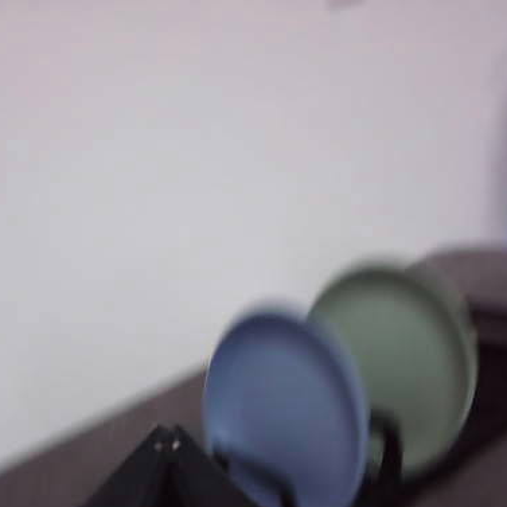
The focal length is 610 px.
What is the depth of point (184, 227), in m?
0.85
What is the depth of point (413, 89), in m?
1.02
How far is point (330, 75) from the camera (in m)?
0.93
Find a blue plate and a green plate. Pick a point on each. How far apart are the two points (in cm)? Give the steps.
Blue plate: pixel (284, 400), depth ≈ 51.5 cm
Green plate: pixel (397, 316), depth ≈ 54.6 cm
Gap across the image ≈ 12.8 cm
Depth gap = 54.6 - 51.5 = 3.1 cm
Distance = sqrt(gap across the image^2 + depth gap^2) = sqrt(12.8^2 + 3.1^2) = 13.2 cm
